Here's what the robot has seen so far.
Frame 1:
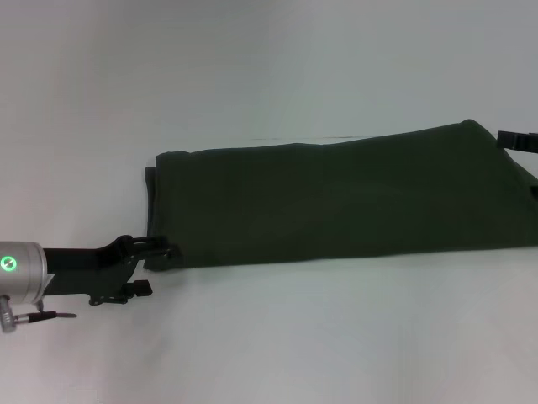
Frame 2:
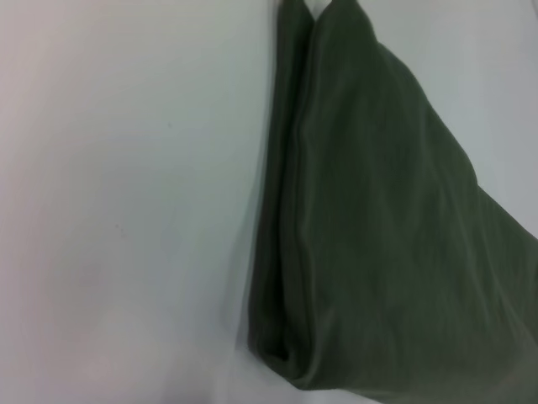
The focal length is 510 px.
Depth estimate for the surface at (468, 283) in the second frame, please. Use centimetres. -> 33.2 centimetres
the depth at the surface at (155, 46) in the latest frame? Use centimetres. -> 19.3 centimetres
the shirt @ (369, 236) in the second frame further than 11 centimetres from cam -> Yes
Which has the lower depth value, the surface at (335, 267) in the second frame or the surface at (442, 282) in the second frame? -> The surface at (335, 267) in the second frame
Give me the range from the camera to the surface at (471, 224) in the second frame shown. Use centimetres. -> 38.2 centimetres
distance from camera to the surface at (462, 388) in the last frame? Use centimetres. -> 30.6 centimetres
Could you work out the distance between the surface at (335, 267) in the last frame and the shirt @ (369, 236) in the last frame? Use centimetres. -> 3.6 centimetres
